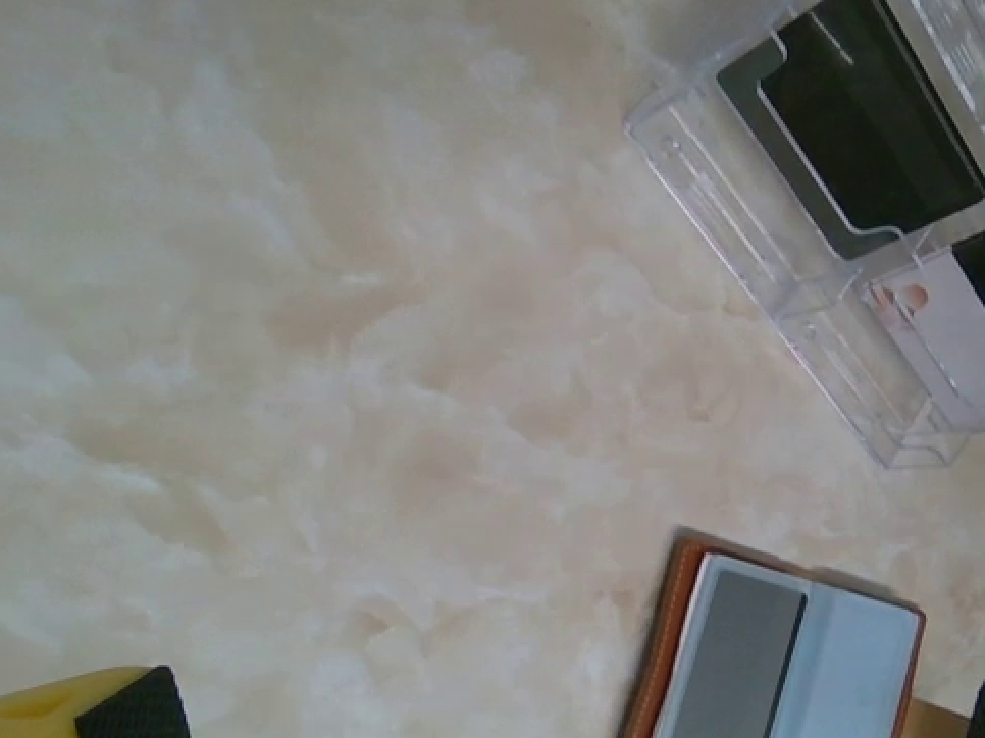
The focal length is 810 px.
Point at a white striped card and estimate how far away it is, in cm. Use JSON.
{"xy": [981, 323], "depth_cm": 31.3}
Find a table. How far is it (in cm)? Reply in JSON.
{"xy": [339, 333], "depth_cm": 24.4}
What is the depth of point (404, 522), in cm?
25.8
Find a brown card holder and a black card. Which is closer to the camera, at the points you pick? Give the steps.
Brown card holder: at (767, 679), depth ≈ 32.6 cm
Black card: at (859, 119), depth ≈ 27.1 cm
Compare the depths: 27.1 < 32.6
Answer: black card
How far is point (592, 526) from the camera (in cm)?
29.3
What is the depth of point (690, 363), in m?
0.31
